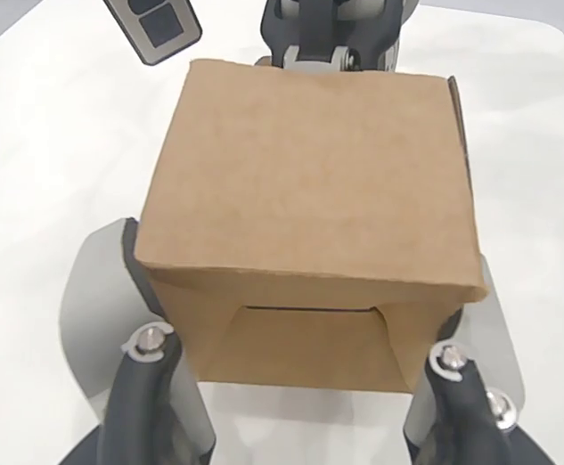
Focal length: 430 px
What distance separates the carton at (307,197) from the camera? Measure in cm. Tell me briefly.
The carton at (307,197) sits 10.4 centimetres from the camera.
what is distance of point (375,181) to the camera
Measure in cm. Tell me briefly.
The distance between the lens and point (375,181) is 10.7 centimetres.
Find the distance between the carton at (307,197) and point (375,181). Measure in cm. Tell me briefly.
The carton at (307,197) and point (375,181) sit about 1.8 centimetres from each other.
